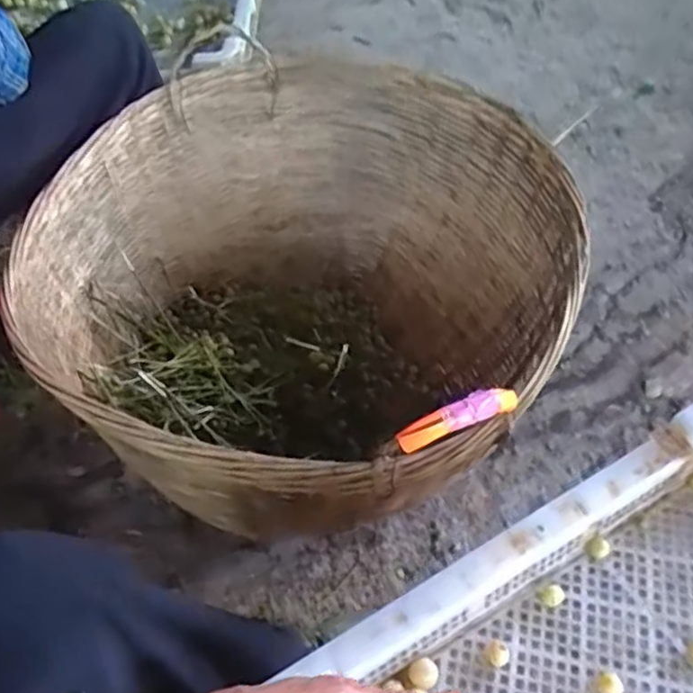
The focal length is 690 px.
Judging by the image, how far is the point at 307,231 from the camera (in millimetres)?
1083

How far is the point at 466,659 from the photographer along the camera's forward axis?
1.427 feet

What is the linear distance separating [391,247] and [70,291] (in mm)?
487

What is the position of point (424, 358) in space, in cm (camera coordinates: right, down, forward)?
(12.0, 1.9, 107.3)

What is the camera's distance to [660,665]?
16.94 inches

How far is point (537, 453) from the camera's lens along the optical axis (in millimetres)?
963

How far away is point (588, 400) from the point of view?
1.016 meters

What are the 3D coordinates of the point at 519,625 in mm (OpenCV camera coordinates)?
(112, 180, 447)

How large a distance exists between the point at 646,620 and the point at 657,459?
10.6 centimetres

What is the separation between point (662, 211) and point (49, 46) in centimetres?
107.7

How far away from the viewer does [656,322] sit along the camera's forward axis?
3.686 ft

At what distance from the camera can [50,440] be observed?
952mm

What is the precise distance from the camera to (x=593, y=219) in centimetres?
127.0

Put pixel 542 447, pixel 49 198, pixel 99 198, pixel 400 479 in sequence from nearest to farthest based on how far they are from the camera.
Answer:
1. pixel 400 479
2. pixel 49 198
3. pixel 99 198
4. pixel 542 447

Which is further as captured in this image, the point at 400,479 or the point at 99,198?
the point at 99,198

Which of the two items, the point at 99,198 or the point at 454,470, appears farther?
the point at 99,198

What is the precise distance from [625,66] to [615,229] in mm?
628

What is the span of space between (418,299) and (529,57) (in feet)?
3.138

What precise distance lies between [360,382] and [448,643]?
0.469m

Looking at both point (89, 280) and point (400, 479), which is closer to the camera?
point (400, 479)

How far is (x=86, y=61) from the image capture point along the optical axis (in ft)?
2.687

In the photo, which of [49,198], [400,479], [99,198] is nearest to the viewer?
[400,479]

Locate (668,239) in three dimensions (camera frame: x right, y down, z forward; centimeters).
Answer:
(57.8, -19.1, 126.1)
